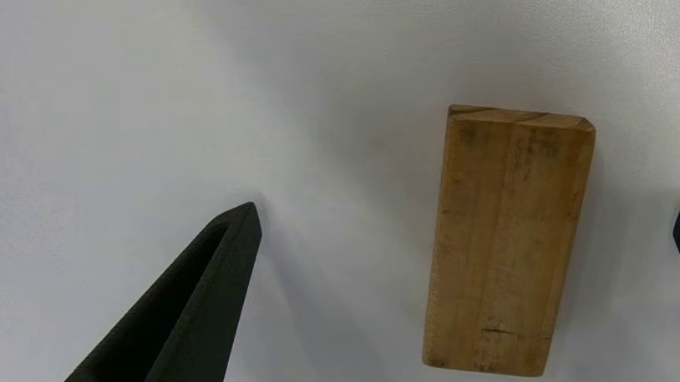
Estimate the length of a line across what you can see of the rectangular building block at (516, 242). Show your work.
Real size ≈ 2.9 cm
Edge pixels: (435, 234), (572, 248)
Size in the image = √((572 - 435)² + (248 - 234)²) = 138 px
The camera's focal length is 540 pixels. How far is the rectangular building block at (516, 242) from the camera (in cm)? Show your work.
Distance from the camera = focal length · real size / size in the image = 540 · 2.9 / 138 = 11.3 cm
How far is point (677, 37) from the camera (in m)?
0.113
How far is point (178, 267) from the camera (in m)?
0.101
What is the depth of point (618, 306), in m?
0.136
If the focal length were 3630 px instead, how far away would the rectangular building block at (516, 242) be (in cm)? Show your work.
Distance from the camera = focal length · real size / size in the image = 3630 · 2.9 / 138 = 76.3 cm
